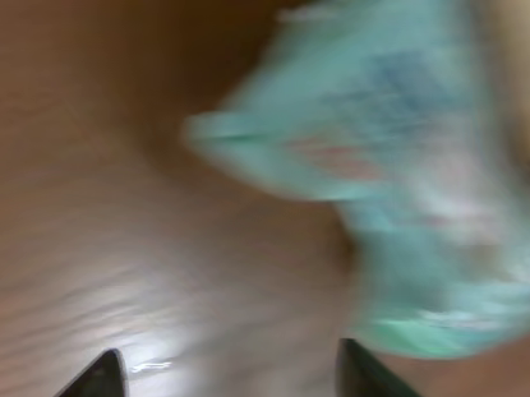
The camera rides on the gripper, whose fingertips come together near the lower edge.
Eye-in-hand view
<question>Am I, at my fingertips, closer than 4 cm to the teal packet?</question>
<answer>no</answer>
